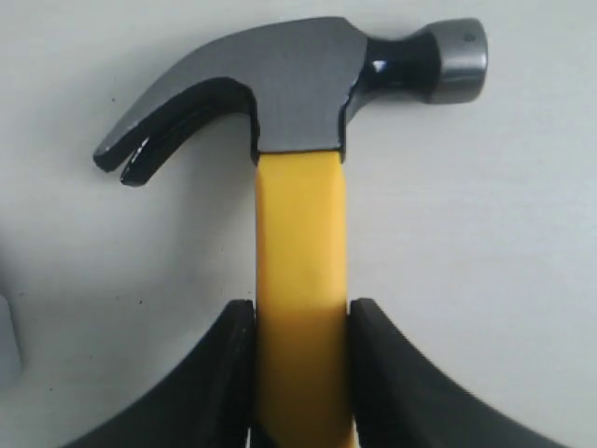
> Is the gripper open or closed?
Partly open, with fingers around the handle
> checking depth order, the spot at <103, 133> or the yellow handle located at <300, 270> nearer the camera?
the yellow handle located at <300, 270>
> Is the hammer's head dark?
Yes, it's dark grey
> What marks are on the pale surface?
The pale surface has a few small dark specks on it.
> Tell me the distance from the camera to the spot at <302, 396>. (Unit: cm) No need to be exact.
10 cm
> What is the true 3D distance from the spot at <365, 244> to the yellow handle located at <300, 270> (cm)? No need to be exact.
6 cm
